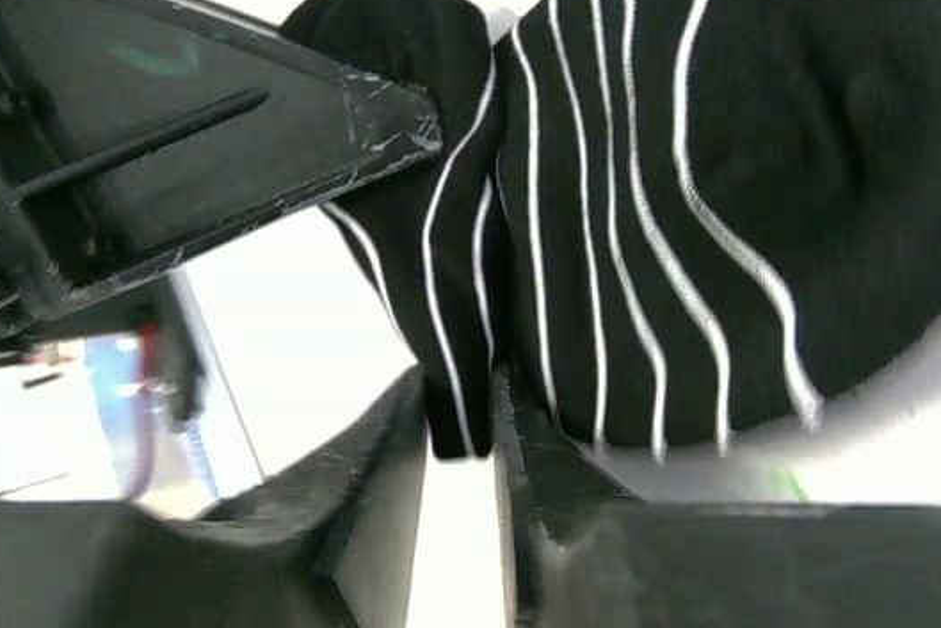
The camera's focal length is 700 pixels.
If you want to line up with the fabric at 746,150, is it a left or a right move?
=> Right.
